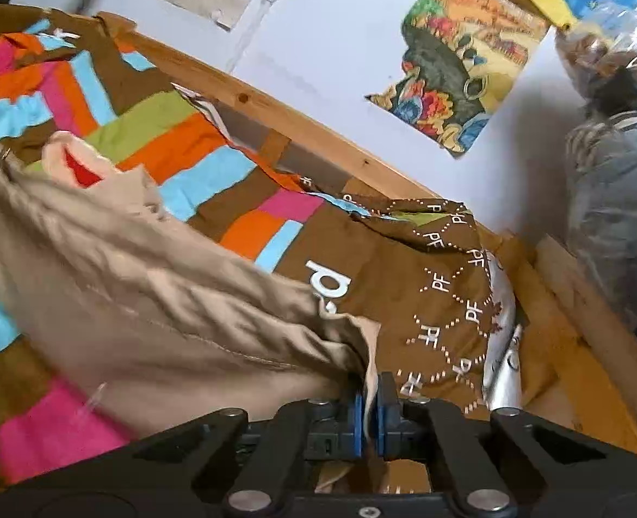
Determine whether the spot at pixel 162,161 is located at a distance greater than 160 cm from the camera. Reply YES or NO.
NO
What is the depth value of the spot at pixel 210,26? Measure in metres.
0.809 m
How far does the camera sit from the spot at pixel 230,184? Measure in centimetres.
69.9 cm
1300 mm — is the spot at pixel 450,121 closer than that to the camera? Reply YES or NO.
YES
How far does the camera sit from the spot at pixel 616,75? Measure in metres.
0.457 m
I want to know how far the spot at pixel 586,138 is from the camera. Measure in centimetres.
51.1 cm
